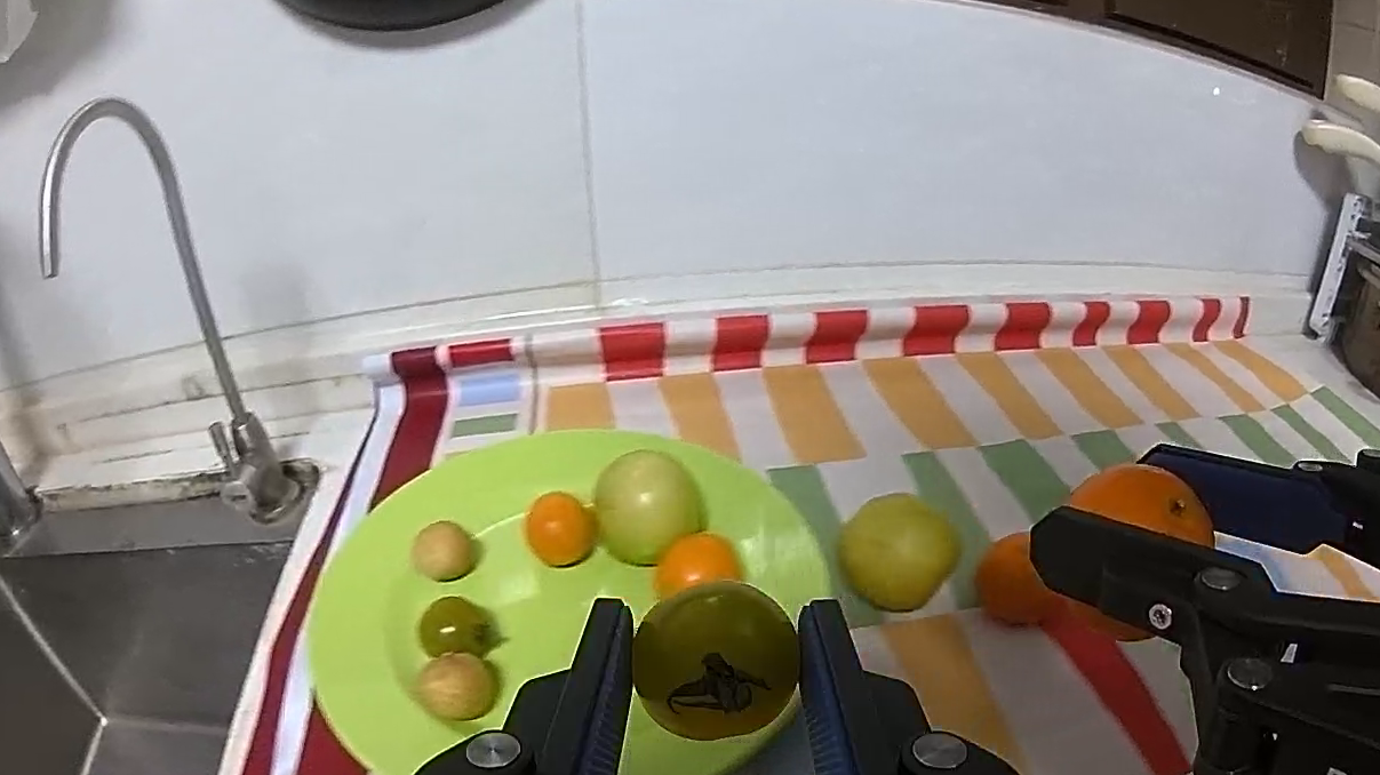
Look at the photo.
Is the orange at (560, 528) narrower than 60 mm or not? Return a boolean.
true
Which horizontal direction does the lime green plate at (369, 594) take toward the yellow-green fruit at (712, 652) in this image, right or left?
right
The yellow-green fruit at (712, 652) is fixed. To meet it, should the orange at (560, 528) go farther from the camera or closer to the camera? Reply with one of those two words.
closer
